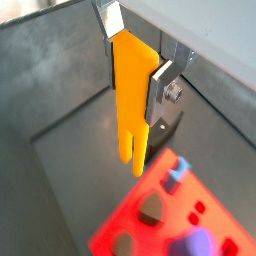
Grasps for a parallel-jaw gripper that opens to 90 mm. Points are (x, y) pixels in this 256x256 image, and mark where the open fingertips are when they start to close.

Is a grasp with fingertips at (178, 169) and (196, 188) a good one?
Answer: No

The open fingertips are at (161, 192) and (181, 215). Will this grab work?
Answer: No

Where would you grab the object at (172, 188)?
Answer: [[165, 166], [183, 187]]

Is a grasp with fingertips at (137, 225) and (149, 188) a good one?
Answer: Yes

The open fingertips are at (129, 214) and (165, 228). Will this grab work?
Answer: No

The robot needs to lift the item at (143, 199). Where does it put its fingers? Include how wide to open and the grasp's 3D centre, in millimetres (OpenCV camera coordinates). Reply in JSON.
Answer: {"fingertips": [[146, 234], [148, 186]], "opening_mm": 65, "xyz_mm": [41, 111, 288]}

